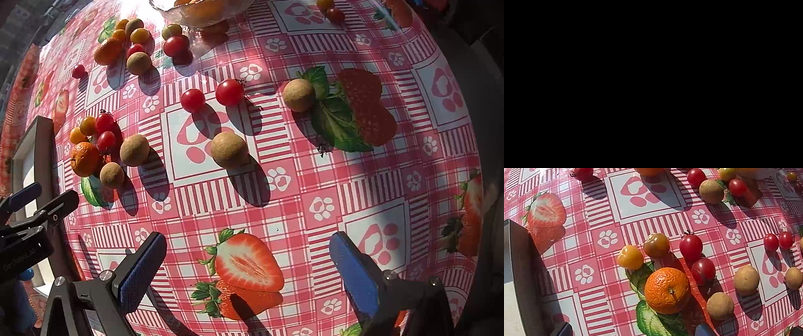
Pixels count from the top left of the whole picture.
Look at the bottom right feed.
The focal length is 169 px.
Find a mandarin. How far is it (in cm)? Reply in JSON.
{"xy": [667, 290], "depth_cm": 12.1}
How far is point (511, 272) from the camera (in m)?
0.156
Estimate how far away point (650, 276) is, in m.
0.130
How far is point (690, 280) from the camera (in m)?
0.151
